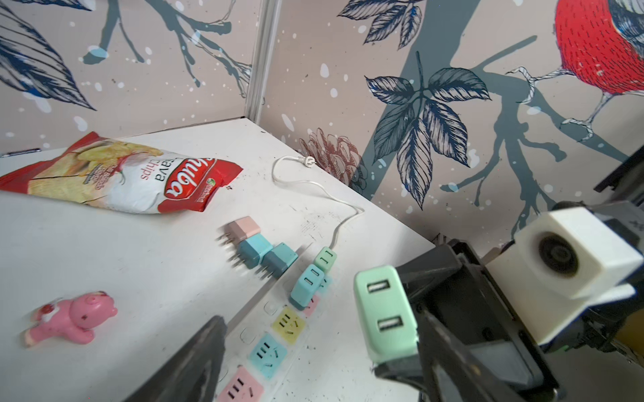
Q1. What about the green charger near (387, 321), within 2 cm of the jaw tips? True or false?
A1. False

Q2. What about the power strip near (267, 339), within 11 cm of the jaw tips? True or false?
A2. False

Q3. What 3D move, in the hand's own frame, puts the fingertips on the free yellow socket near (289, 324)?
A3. Left 3.8 cm; down 18.7 cm; forward 13.4 cm

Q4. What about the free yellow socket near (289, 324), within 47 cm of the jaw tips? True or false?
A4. True

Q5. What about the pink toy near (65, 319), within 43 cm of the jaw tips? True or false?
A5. True

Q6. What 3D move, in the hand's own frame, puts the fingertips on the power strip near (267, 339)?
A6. Left 6.3 cm; down 18.2 cm; forward 11.2 cm

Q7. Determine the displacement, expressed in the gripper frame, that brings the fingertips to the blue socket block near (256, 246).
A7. Left 10.2 cm; down 14.8 cm; forward 23.7 cm

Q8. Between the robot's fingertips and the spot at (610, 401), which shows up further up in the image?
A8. The robot's fingertips

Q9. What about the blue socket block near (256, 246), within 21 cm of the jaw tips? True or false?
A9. False

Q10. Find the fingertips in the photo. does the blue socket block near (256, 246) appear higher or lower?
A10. Higher

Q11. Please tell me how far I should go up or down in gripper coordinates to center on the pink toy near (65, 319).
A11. Down 11.9 cm

